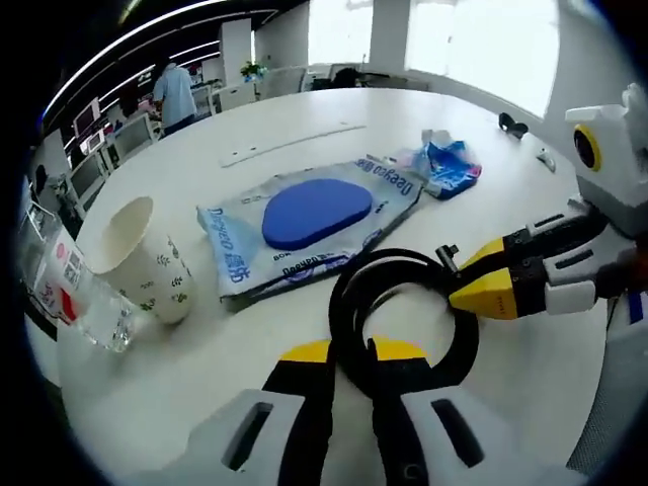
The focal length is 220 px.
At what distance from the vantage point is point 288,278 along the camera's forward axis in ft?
0.49

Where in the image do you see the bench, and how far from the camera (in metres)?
(304, 111), 0.481 metres

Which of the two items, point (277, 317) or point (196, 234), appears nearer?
point (277, 317)

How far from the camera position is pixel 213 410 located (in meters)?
0.09

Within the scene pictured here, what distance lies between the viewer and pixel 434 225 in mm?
202

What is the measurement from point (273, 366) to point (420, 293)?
0.378ft

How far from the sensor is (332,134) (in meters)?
0.36

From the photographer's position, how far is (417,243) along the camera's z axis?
0.18m

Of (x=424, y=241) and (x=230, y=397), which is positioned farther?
(x=424, y=241)

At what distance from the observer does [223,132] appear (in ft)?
1.35

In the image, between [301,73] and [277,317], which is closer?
[277,317]

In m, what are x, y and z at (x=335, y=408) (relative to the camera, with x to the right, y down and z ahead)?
(-0.005, 0.093, 0.100)

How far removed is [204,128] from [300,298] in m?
0.66

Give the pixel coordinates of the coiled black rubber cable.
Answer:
[405,324]

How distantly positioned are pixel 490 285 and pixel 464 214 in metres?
0.14

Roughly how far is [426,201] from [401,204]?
0.148 feet

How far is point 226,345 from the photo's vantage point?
12.0 cm

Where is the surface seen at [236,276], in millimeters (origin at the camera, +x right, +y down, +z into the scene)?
(-78, 19, 139)

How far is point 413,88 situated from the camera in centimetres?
173.2
